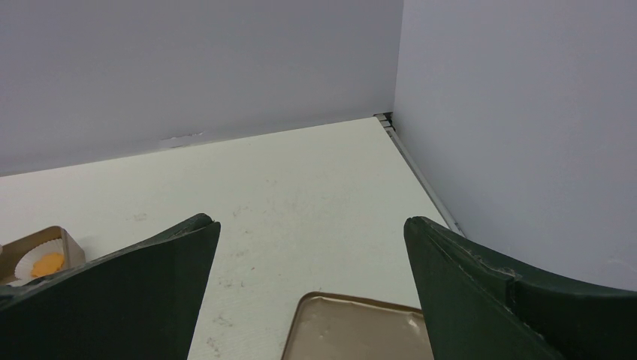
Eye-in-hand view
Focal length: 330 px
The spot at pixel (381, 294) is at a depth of 43.7 centimetres.
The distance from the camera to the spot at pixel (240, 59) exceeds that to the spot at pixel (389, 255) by 18.6 centimetres.
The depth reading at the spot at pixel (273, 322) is 41.7 centimetres.
